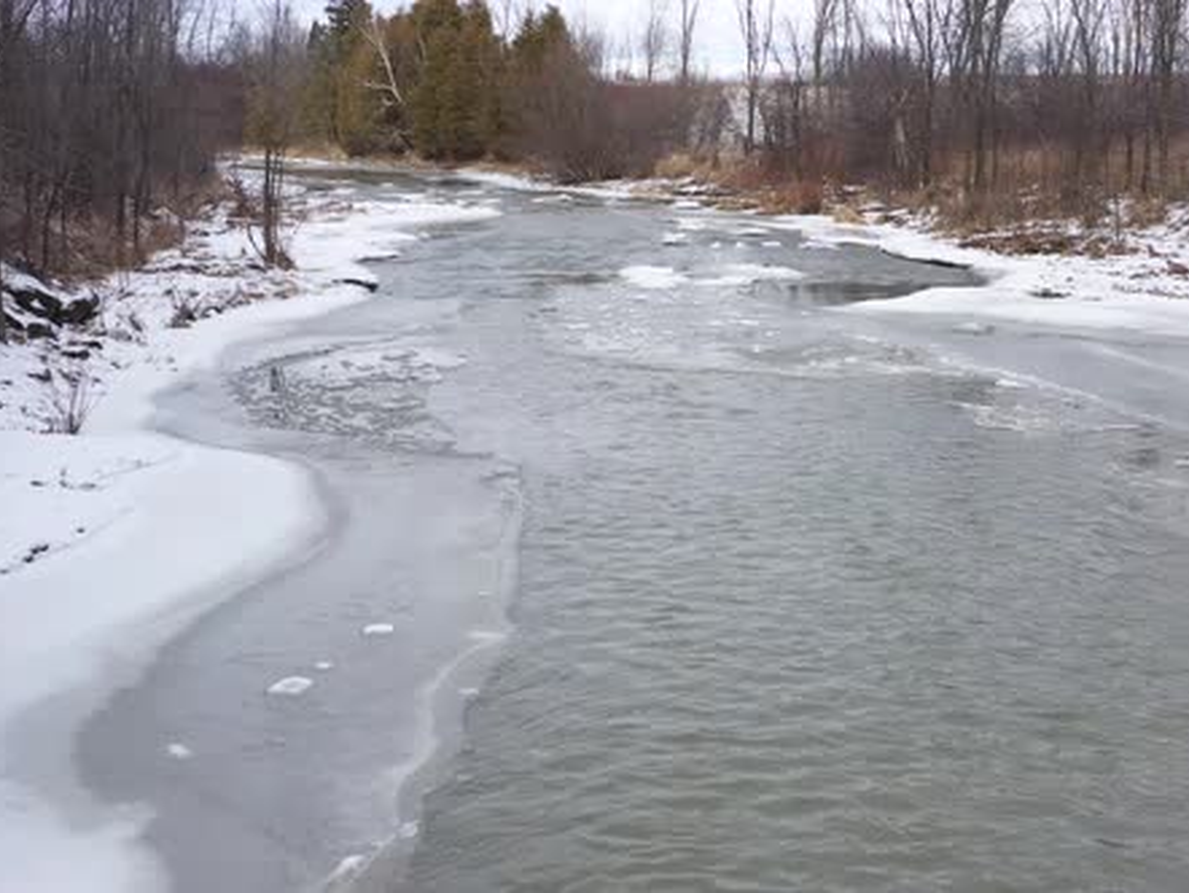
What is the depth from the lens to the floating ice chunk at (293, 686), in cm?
632.4
